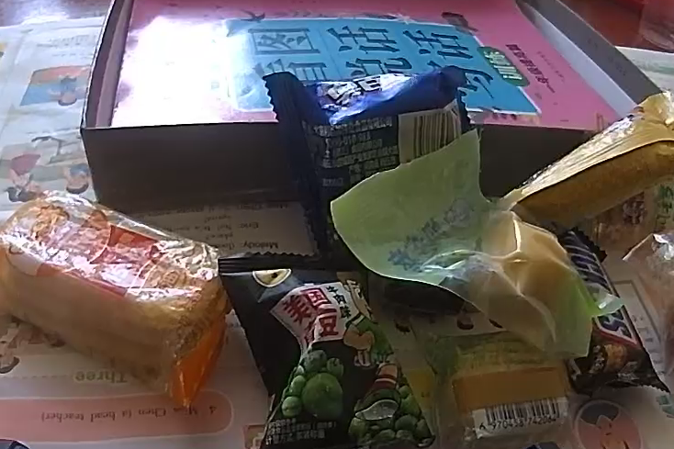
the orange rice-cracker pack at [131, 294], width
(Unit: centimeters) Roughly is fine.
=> Somewhere near 5 centimeters.
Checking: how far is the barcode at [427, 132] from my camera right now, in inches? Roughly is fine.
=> Estimated at 7 inches.
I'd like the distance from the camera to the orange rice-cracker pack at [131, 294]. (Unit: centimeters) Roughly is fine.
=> The orange rice-cracker pack at [131, 294] sits about 16 centimeters away.
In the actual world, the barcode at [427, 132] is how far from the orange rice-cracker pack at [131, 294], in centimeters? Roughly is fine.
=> About 11 centimeters, straight-line.
